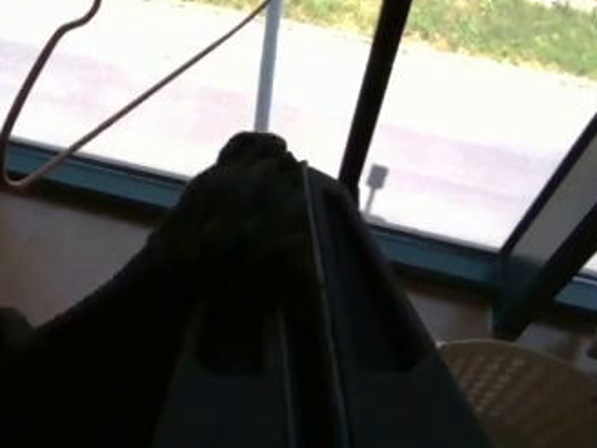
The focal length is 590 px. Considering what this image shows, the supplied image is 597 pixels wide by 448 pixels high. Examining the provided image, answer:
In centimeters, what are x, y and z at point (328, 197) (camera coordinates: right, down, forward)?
(0.5, -0.5, 10.1)

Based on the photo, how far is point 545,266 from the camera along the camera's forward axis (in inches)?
25.01

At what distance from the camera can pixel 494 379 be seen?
63.4cm

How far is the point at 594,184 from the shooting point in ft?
1.850

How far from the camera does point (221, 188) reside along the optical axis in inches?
3.78

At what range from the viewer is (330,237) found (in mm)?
95

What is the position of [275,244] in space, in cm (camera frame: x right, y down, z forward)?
(-0.3, 0.3, 8.7)

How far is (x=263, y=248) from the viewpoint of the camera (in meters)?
0.086

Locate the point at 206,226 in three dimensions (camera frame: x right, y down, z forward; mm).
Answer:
(-14, 0, 89)

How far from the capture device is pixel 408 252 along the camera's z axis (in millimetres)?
767

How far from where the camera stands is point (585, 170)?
0.584 meters

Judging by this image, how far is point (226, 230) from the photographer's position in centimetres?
8.8
